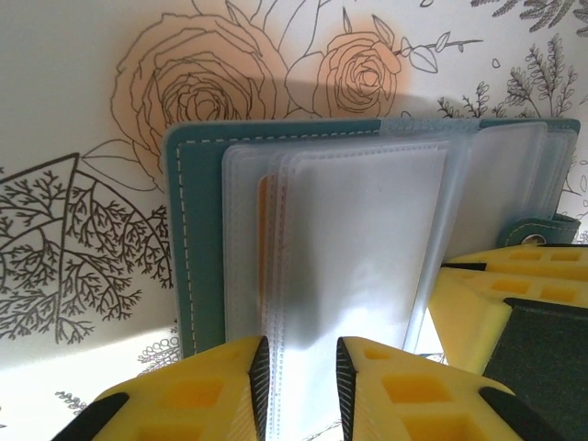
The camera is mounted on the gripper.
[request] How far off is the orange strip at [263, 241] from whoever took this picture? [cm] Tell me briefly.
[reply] In this image, the depth of the orange strip at [263, 241] is roughly 8.6 cm.
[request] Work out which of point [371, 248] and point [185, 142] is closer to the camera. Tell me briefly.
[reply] Between point [371, 248] and point [185, 142], the one closer to the camera is point [185, 142].
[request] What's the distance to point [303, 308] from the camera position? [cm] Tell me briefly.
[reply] From where the picture was taken, point [303, 308] is about 9.5 cm away.
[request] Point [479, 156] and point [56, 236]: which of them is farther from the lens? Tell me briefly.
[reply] For point [479, 156] versus point [56, 236], the deeper object is point [479, 156].
